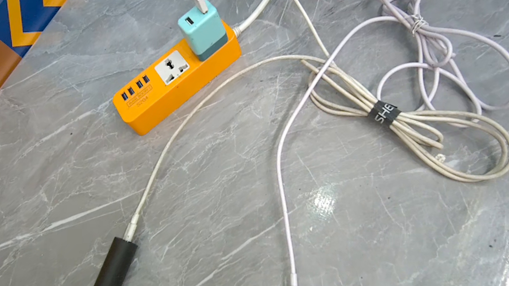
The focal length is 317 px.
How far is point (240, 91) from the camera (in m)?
0.367
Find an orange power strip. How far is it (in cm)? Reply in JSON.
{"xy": [177, 81], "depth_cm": 35.9}
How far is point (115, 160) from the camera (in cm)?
37.5
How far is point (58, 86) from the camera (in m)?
0.454
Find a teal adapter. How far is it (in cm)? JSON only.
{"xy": [203, 31], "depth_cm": 32.8}
